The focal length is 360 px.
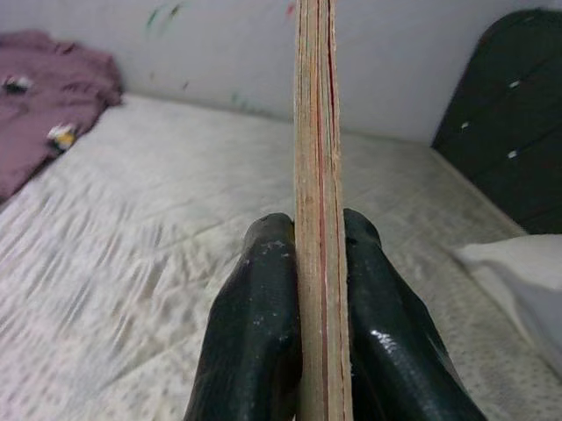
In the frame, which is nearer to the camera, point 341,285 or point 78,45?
point 341,285

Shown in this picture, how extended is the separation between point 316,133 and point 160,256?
618 millimetres

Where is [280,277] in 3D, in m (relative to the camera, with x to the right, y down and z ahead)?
(-0.001, 0.012, 0.066)

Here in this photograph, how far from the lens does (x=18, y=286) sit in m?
0.532

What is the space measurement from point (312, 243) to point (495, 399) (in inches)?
24.75

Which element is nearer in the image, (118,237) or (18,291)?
(18,291)

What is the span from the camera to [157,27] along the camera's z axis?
120.8 cm

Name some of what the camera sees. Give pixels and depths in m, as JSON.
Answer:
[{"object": "book", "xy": [316, 211], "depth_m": 0.068}]

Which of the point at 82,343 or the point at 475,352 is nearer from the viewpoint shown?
the point at 82,343

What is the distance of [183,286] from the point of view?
0.595 m

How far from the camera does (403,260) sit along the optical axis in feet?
2.573

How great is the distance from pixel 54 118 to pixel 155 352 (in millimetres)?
768

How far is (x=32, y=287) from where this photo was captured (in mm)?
535

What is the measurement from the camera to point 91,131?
0.993 metres

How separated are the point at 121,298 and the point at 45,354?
0.119m

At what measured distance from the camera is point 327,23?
0.089 m

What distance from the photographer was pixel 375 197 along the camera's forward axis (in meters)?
1.009

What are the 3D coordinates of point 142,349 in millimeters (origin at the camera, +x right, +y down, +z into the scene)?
(-193, 190, 488)
